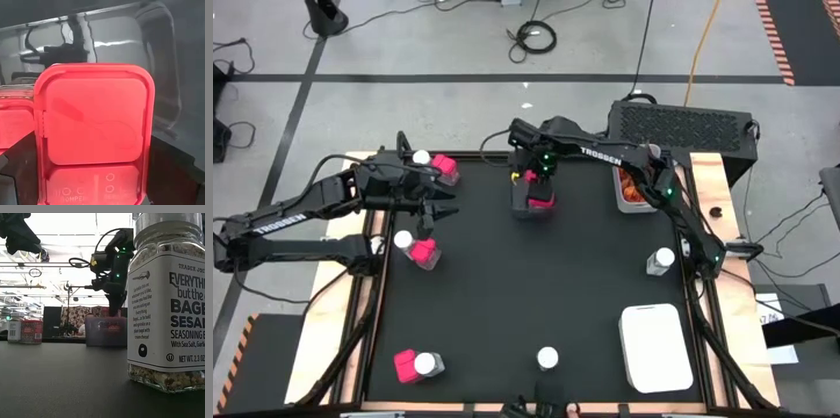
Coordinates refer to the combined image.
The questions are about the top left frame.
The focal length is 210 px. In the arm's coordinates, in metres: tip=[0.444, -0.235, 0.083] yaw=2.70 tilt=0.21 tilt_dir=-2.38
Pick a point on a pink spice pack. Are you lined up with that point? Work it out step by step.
Pink spice pack: pixel (92, 137)
Going straight down, the gripper lands at: (95, 138)
Gap right in the picture: about -0.006 m
Gap up in the picture: about 0.010 m
Picture right, in the arm's axes = (cos(yaw), sin(yaw)) = (cos(2.70), sin(2.70)) = (-0.904, 0.427)
Picture up, in the arm's axes = (-sin(yaw), cos(yaw)) = (-0.427, -0.904)
Move = gap right * picture right + gap up * picture up = -0.006 * (-0.904, 0.427) + 0.010 * (-0.427, -0.904) = (0.001, -0.012) m
New position = tip + move = (0.444, -0.235) + (0.001, -0.012) = (0.445, -0.247) m
Distance to move = sqrt(0.001^2 + (-0.012)^2) = 0.012 m
Lined up (within 0.02 m)? 0.012 < 0.02, so yes
